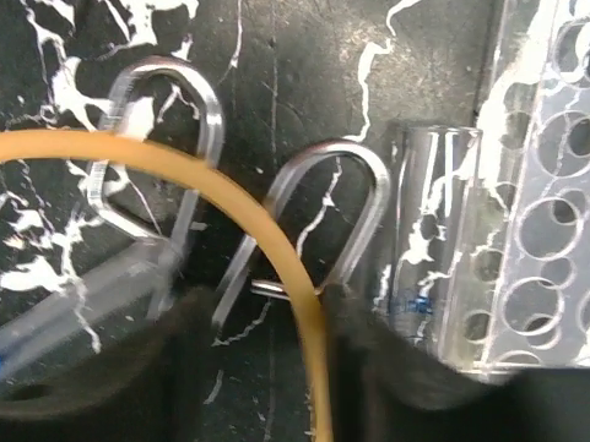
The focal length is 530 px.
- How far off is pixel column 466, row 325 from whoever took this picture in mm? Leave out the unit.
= 159
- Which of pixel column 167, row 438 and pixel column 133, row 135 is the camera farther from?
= pixel column 133, row 135
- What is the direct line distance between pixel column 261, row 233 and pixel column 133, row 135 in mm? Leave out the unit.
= 43
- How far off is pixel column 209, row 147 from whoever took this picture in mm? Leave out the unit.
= 143
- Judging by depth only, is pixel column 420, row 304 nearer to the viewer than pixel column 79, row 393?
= no
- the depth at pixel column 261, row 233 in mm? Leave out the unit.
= 143
